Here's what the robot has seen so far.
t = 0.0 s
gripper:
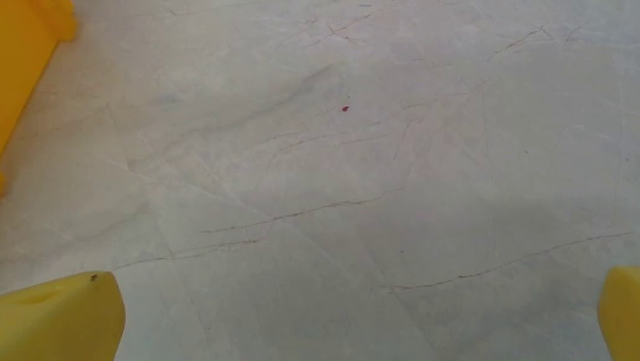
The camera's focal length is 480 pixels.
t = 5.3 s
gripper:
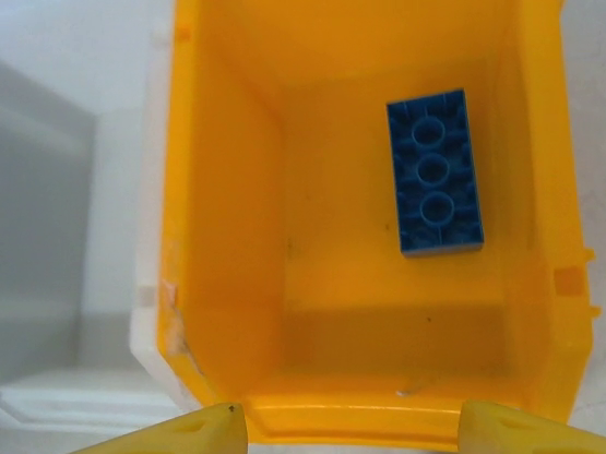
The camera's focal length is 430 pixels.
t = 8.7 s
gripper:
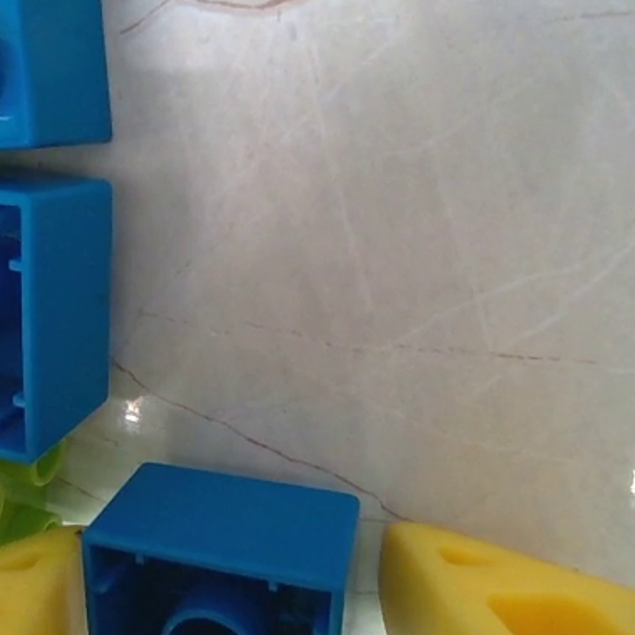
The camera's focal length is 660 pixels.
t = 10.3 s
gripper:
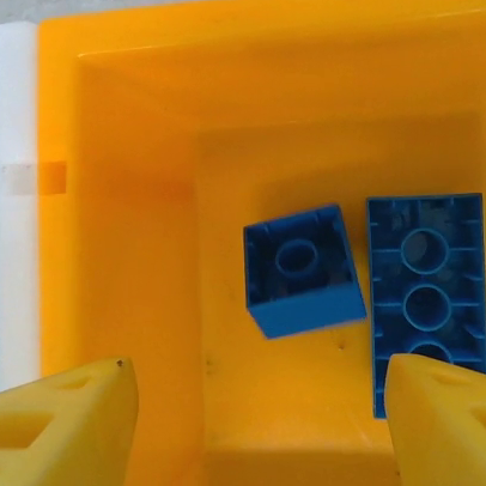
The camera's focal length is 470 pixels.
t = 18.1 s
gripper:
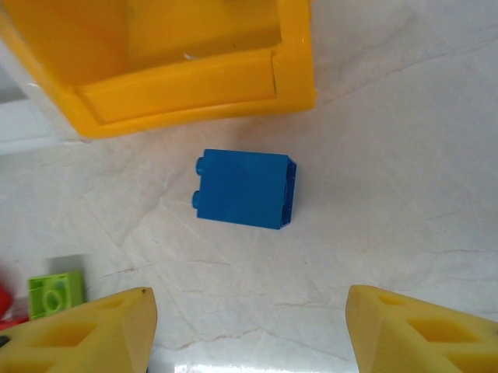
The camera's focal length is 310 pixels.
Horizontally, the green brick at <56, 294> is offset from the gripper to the left.
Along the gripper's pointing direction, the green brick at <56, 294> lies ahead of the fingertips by 7 centimeters.
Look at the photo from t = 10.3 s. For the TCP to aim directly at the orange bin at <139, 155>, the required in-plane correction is 3 centimeters left and 3 centimeters up.
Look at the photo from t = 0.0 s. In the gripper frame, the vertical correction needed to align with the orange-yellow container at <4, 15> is 2 centimeters up.
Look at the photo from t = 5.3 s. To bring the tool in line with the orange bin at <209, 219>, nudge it left.
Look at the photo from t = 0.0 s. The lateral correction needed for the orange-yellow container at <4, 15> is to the left.
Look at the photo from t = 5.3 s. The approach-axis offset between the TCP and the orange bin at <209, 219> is 7 centimeters.
